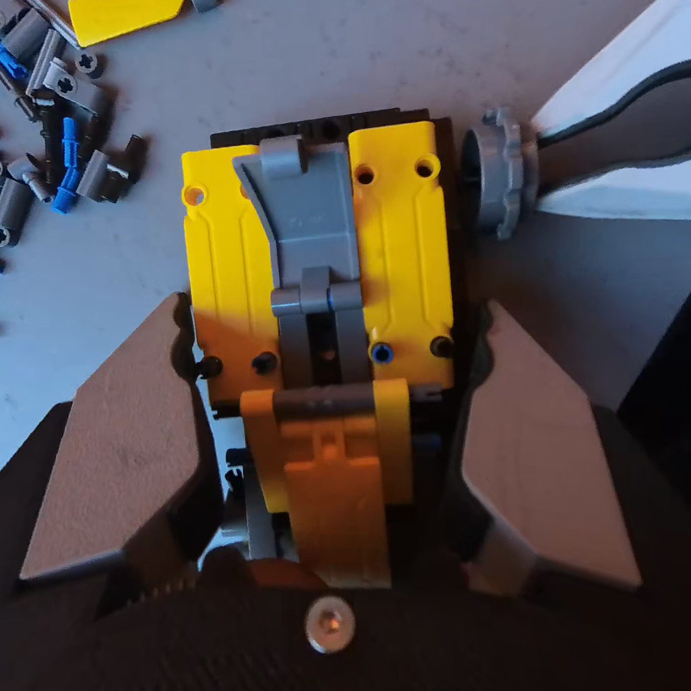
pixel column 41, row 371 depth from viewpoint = 14.8 centimeters
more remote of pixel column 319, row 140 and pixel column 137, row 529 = pixel column 319, row 140
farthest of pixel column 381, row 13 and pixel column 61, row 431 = pixel column 381, row 13
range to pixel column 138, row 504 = 6.7 centimeters
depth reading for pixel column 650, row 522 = 6.7 centimeters
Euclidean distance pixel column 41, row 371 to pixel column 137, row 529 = 11.6 centimeters
